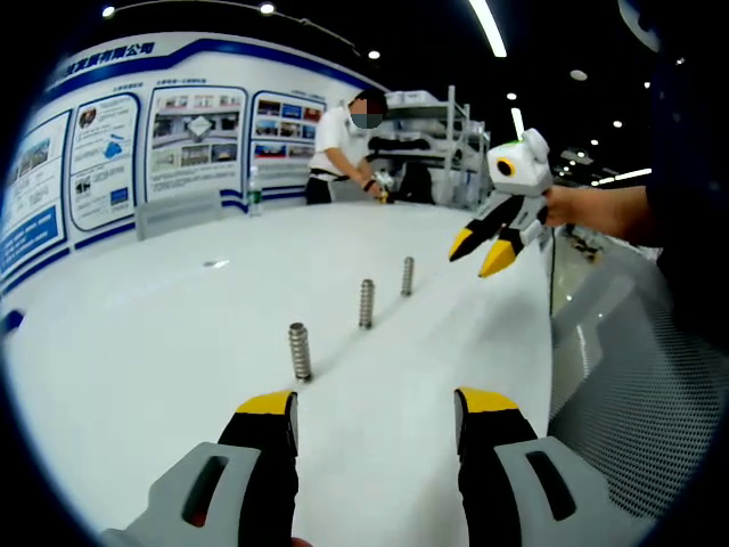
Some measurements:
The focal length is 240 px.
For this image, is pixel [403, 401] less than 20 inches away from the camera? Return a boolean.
true
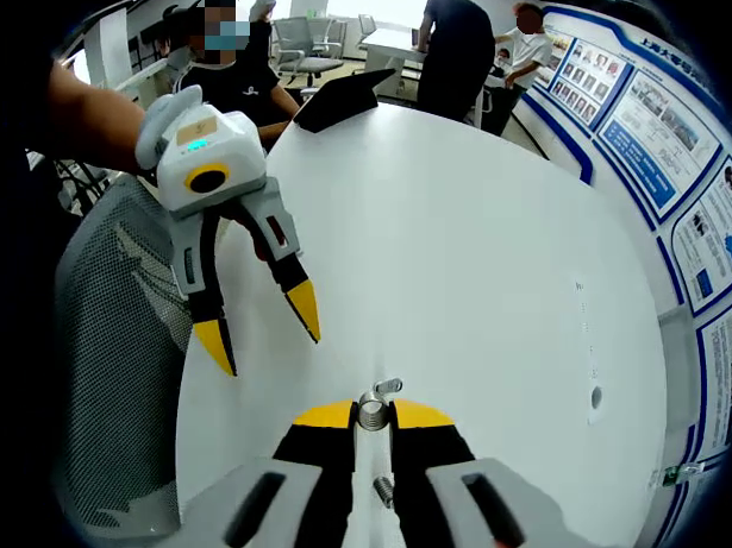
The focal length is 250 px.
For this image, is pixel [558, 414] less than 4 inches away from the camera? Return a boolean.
false
